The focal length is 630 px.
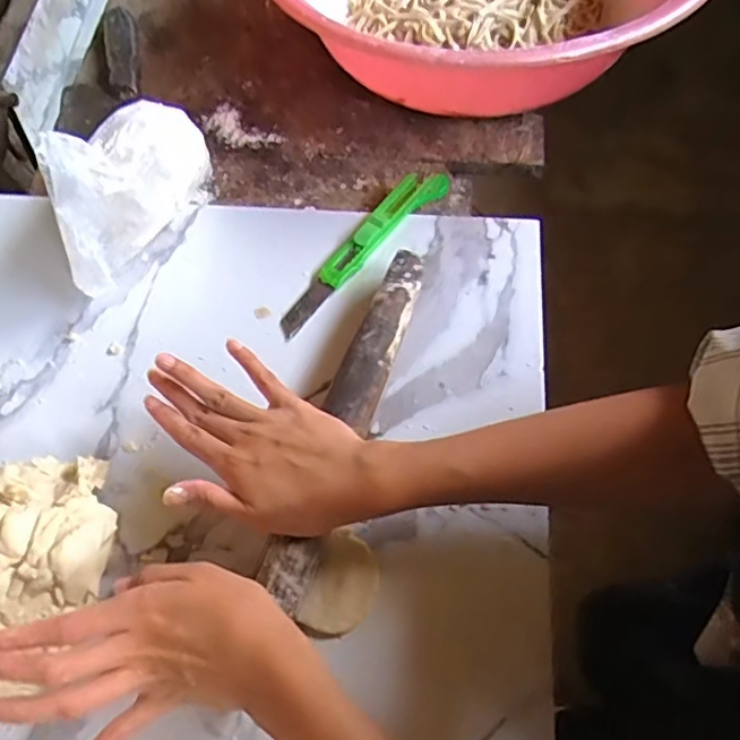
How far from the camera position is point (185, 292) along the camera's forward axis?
50.4 cm

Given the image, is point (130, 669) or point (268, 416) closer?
point (130, 669)

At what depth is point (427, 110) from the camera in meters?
0.572

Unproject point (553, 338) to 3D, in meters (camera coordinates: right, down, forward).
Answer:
(0.587, -0.099, 2.010)

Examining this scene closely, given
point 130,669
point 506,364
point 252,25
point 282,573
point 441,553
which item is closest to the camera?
point 130,669

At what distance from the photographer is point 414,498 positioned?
356 mm

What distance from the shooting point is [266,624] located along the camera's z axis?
1.093ft

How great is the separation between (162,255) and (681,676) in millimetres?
509

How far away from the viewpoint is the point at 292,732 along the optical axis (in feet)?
1.011

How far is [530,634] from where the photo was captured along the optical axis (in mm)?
393

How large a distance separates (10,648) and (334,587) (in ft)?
0.586

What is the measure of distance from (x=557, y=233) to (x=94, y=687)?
1623 millimetres

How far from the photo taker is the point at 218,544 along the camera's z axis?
0.420 metres

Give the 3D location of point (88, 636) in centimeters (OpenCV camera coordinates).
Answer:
(-15.0, 14.2, 33.5)

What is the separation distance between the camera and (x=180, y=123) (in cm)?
51.7

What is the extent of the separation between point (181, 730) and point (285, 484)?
0.160 meters

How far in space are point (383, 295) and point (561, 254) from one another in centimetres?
144.6

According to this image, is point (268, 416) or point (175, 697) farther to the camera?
point (268, 416)

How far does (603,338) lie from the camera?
2022mm

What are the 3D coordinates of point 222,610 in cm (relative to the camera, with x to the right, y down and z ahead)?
(-7.8, 12.7, 33.3)

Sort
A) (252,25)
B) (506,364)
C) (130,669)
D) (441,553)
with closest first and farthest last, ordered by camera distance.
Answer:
1. (130,669)
2. (441,553)
3. (506,364)
4. (252,25)

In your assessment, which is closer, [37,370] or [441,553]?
[441,553]

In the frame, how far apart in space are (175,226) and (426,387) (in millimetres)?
256
